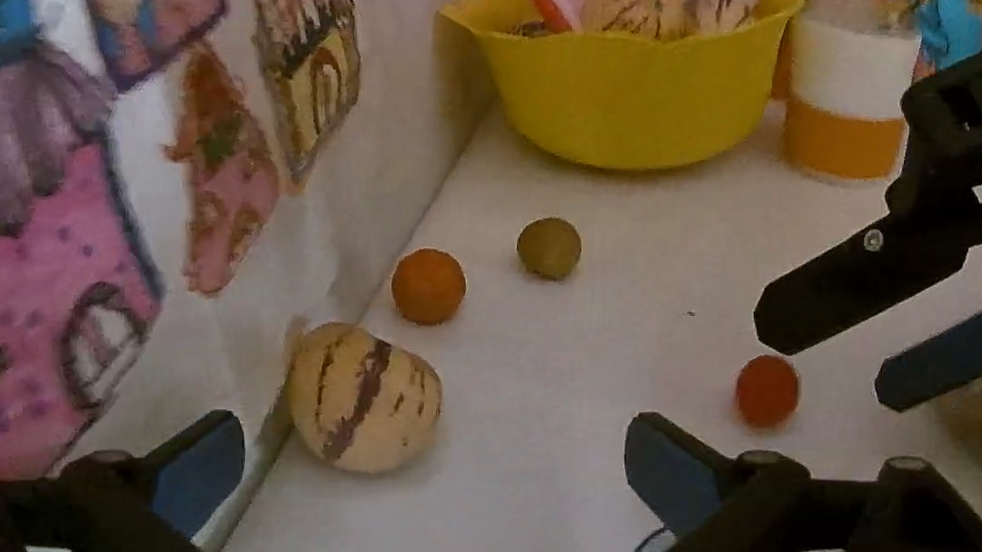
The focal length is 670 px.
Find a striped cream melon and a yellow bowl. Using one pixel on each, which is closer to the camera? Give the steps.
Striped cream melon: pixel (363, 398), depth ≈ 18.8 cm
Yellow bowl: pixel (626, 91), depth ≈ 31.4 cm
Depths: 18.8 < 31.4
Answer: striped cream melon
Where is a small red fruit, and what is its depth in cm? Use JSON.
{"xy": [768, 391], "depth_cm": 20.0}
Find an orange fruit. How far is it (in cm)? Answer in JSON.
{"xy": [428, 286], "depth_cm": 26.7}
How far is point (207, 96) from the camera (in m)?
0.153
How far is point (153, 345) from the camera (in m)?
0.140
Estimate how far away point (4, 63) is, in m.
0.095
